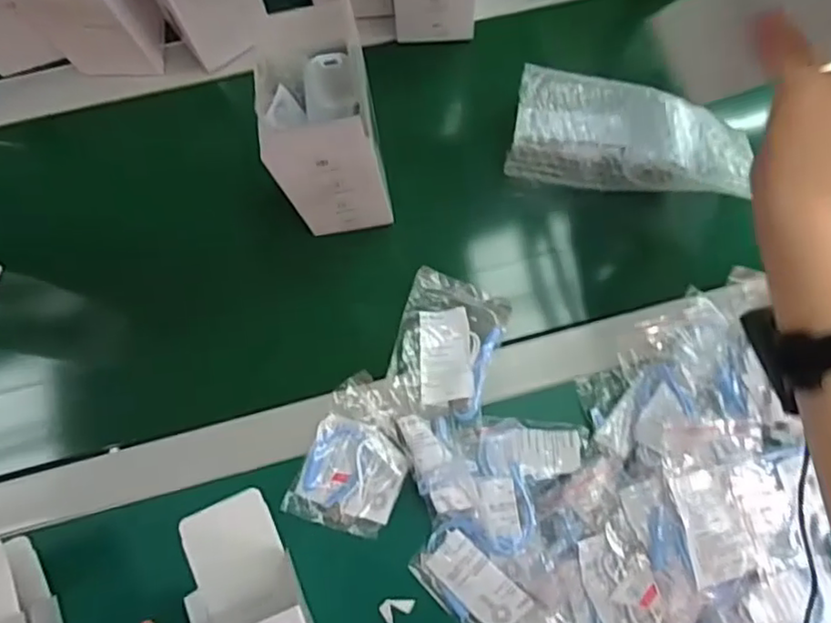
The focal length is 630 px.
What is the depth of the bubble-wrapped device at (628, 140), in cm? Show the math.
Edge pixels: (516, 120), (752, 164)
Physical span ≈ 20.3 cm
Span in pixels = √((752 - 516)² + (164 - 120)²) = 240 px
Depth = focal length · physical span / span in pixels = 630 · 20.3 / 240 = 53.3 cm
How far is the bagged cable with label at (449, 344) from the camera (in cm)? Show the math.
Edge pixels: (469, 283), (426, 418)
Physical span ≈ 12.0 cm
Span in pixels = √((469 - 426)² + (418 - 283)²) = 142 px
Depth = focal length · physical span / span in pixels = 630 · 12.0 / 142 = 53.2 cm
